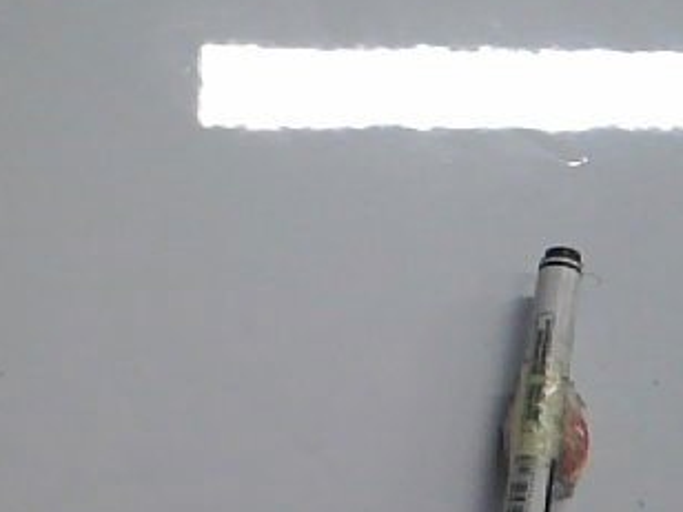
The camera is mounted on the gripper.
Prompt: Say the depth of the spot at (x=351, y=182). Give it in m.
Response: 0.430

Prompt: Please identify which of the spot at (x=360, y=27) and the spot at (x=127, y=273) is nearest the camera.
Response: spot at (x=127, y=273)

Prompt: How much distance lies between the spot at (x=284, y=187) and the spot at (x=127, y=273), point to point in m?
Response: 0.071

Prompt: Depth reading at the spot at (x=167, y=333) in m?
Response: 0.388

